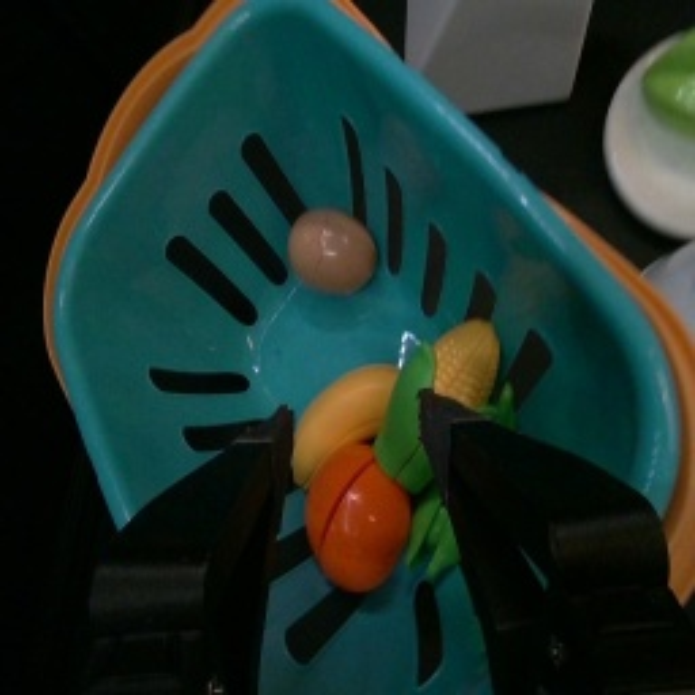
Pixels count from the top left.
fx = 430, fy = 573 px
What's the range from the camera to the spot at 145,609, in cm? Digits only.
6.9
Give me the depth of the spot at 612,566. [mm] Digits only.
71
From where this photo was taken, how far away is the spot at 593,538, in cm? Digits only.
7.2
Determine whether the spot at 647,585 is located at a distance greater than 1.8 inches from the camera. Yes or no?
Yes
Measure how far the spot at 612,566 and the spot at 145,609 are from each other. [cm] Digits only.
7.8
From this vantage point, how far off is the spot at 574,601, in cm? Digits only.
7.0
